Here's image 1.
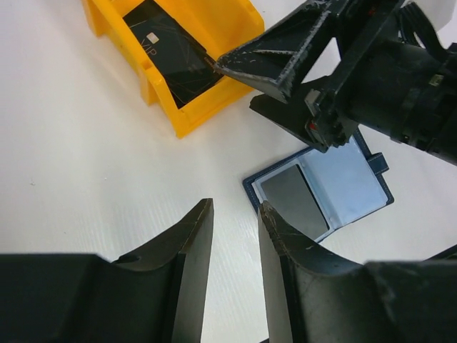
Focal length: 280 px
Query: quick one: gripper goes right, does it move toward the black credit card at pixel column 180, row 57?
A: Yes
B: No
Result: B
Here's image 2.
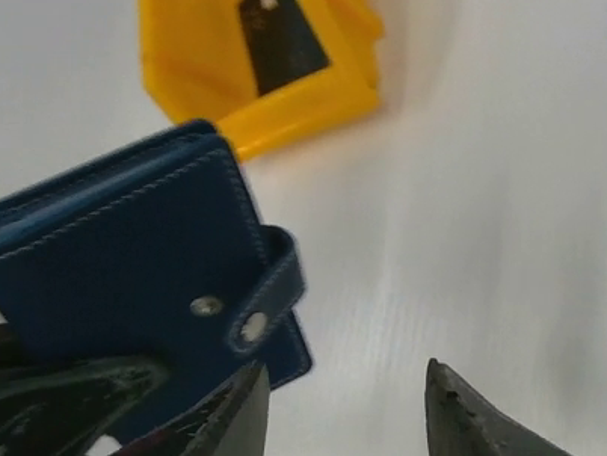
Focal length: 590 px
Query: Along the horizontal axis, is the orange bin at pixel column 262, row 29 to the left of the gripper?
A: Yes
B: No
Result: A
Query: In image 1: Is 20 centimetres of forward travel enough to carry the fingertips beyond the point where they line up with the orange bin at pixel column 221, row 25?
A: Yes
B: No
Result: B
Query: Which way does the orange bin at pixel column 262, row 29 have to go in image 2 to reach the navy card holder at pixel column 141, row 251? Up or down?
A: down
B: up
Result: A
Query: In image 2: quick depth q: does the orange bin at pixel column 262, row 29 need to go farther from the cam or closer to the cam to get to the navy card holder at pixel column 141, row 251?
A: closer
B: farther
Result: A
